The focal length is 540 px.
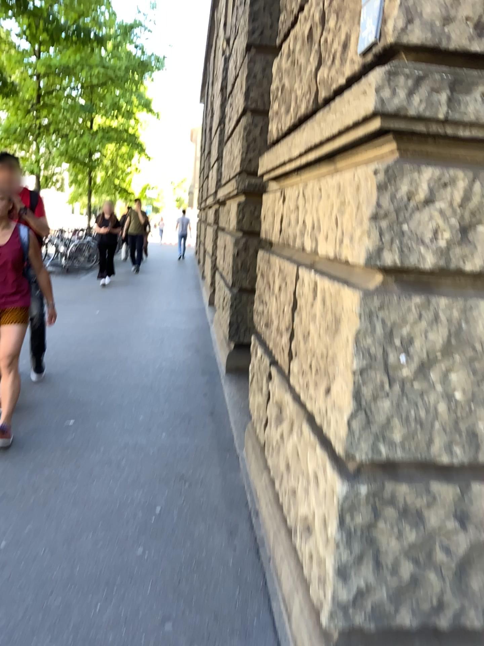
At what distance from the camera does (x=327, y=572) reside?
149cm

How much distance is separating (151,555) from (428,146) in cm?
190

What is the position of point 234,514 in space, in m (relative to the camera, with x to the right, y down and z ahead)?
(-0.04, 0.95, 2.63)

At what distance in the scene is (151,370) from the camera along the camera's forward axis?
4.94 metres

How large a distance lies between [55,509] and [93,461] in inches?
20.7

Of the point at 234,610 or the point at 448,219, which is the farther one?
the point at 234,610

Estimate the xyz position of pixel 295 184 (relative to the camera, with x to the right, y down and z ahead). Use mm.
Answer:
(211, -556, 2189)

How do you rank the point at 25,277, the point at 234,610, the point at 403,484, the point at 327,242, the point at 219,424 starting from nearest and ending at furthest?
the point at 403,484, the point at 327,242, the point at 234,610, the point at 25,277, the point at 219,424

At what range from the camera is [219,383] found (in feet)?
15.5

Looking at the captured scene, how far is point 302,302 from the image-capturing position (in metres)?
1.93

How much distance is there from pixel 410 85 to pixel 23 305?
2883 millimetres

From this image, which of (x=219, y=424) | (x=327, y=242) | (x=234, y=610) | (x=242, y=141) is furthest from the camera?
(x=242, y=141)

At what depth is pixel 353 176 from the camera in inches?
54.9

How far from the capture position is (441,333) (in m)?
1.38

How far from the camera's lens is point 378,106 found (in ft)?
4.05

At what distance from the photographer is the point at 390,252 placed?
1.31m

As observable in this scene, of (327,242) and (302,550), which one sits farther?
(302,550)

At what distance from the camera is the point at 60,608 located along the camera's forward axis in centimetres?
193

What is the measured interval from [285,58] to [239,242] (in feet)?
8.14

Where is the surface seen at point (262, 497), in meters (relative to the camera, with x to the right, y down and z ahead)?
(0.09, 0.82, 2.52)

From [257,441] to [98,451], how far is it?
1.01 metres

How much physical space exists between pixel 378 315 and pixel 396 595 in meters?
0.81

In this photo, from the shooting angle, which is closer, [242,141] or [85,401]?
[85,401]
